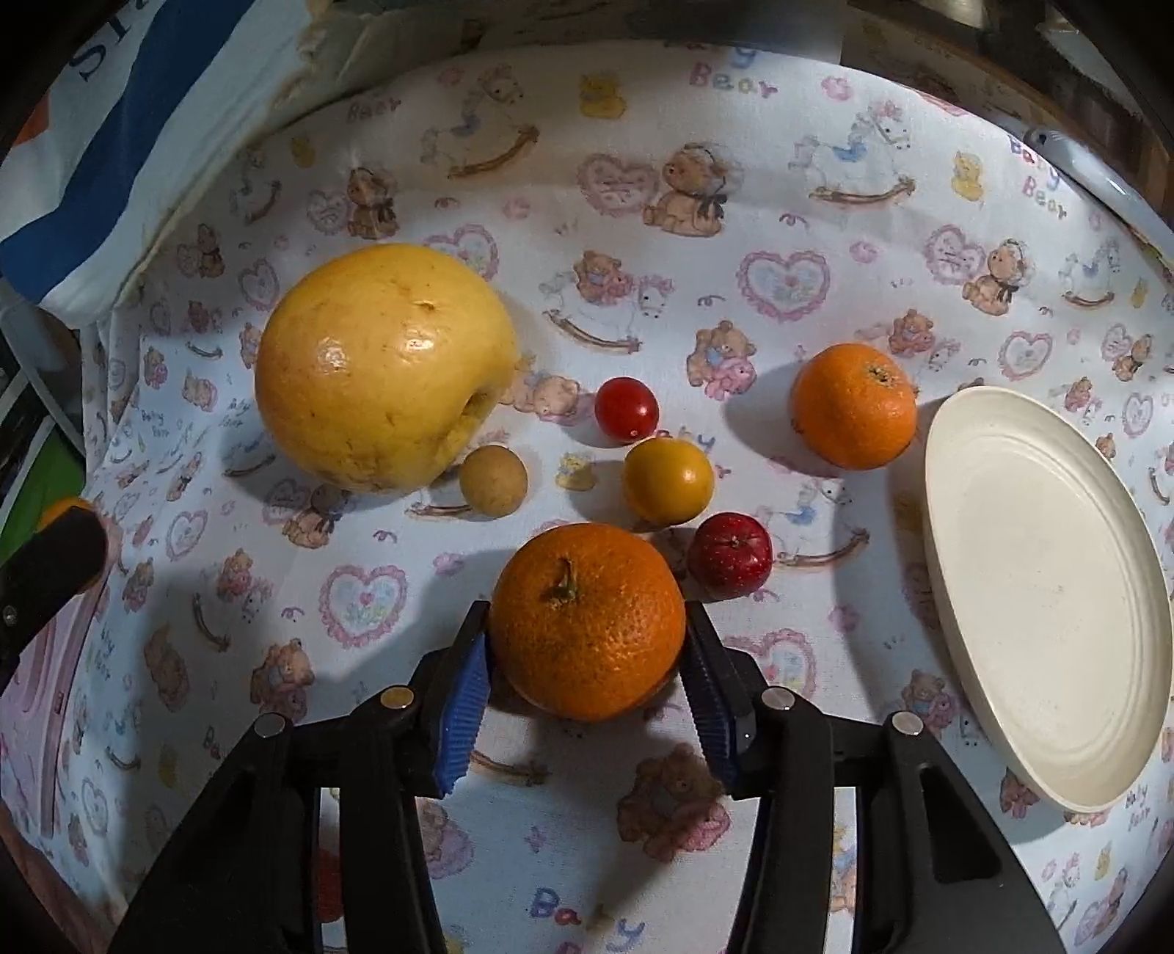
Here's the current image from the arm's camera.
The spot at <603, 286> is 0.043 m above the tabletop.
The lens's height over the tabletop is 0.128 m.
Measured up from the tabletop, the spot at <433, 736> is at 0.049 m.
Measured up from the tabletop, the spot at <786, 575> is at 0.000 m.
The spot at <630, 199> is 0.081 m above the tabletop.
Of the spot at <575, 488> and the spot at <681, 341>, the spot at <681, 341> is higher.
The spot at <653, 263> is 0.054 m above the tabletop.
